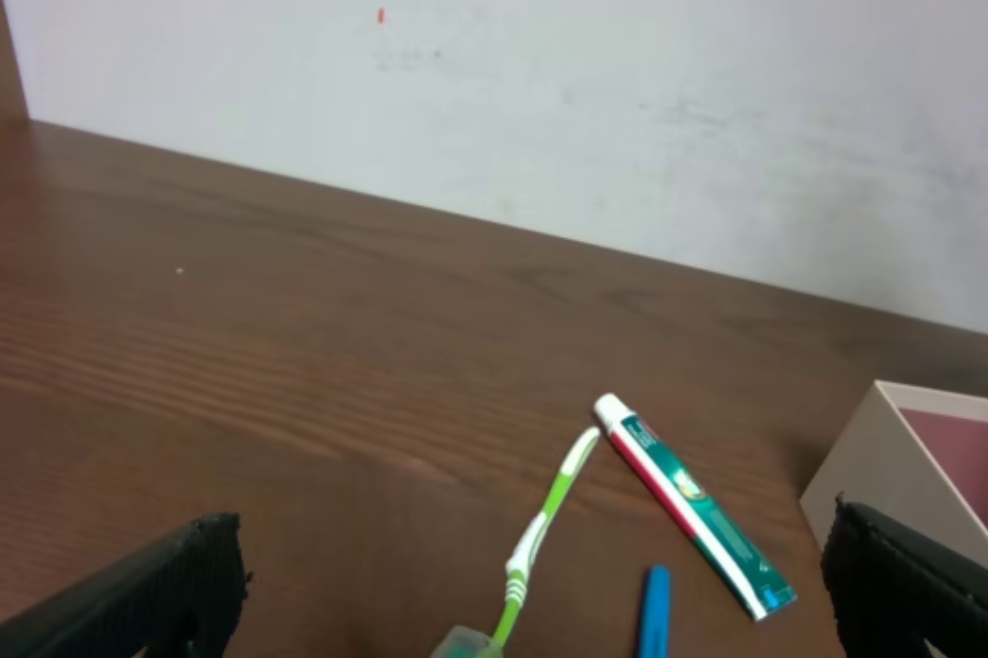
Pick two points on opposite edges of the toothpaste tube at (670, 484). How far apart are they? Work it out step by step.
Physical size ≈ 14.4 cm
Edge pixels: (598, 400), (778, 610)
Apparent size = √((778 - 598)² + (610 - 400)²) = 277 px
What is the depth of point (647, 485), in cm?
33.9
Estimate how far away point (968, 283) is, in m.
0.599
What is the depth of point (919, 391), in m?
0.310
